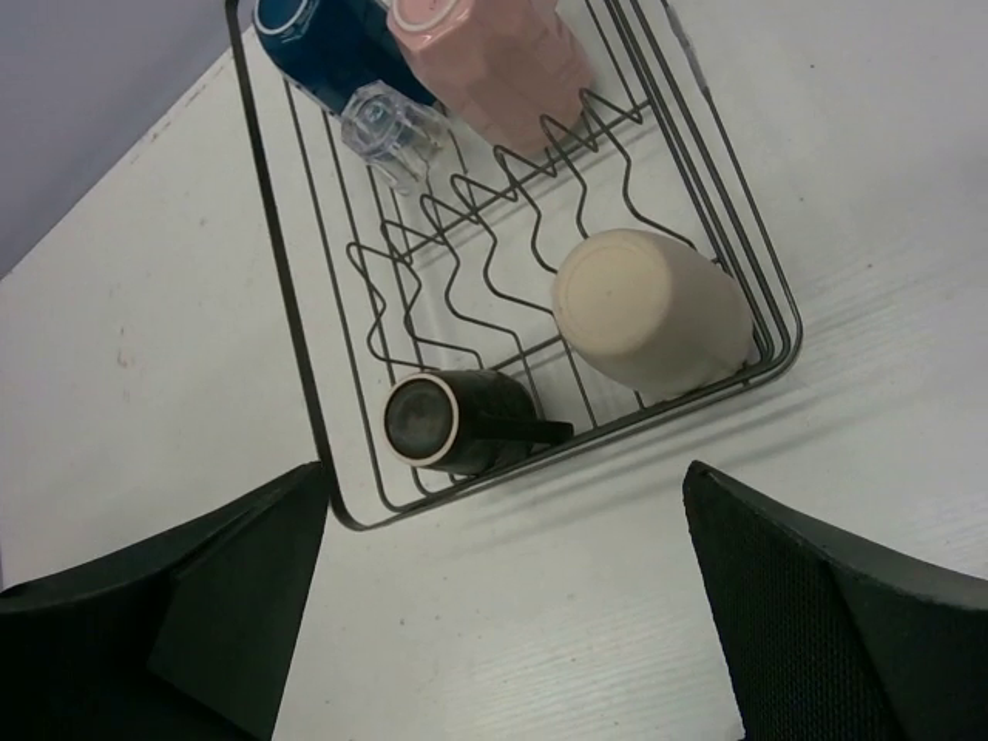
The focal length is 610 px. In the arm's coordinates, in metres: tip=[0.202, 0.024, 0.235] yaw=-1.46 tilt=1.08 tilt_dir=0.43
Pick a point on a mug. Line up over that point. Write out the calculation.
Mug: at (465, 423)
Where the gripper would land: (706, 452)
Offset right in the picture ~ -0.097 m
Offset up in the picture ~ 0.014 m
Picture right, in the arm's axes = (cos(yaw), sin(yaw)) = (cos(-1.46), sin(-1.46)) = (0.111, -0.994)
Picture up, in the arm's axes = (-sin(yaw), cos(yaw)) = (0.994, 0.111)
Move = offset right * picture right + offset up * picture up = -0.097 * (0.111, -0.994) + 0.014 * (0.994, 0.111) = (0.003, 0.098) m
New position = tip + move = (0.202, 0.024) + (0.003, 0.098) = (0.205, 0.122) m
Length of the move = sqrt(0.003**2 + 0.098**2) = 0.098 m
Lined up to begin with (within 0.02 m)? 0.098 >= 0.02, so no
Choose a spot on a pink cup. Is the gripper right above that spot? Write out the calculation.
Pink cup: at (502, 60)
Where the gripper would land: (706, 452)
Offset right in the picture ~ -0.074 m
Offset up in the picture ~ 0.203 m
Picture right, in the arm's axes = (cos(yaw), sin(yaw)) = (cos(-1.46), sin(-1.46)) = (0.111, -0.994)
Picture up, in the arm's axes = (-sin(yaw), cos(yaw)) = (0.994, 0.111)
Move = offset right * picture right + offset up * picture up = -0.074 * (0.111, -0.994) + 0.203 * (0.994, 0.111) = (0.194, 0.096) m
New position = tip + move = (0.202, 0.024) + (0.194, 0.096) = (0.396, 0.120) m
Length of the move = sqrt(0.194**2 + 0.096**2) = 0.216 m
Lined up (within 0.02 m)? 0.216 >= 0.02, so no
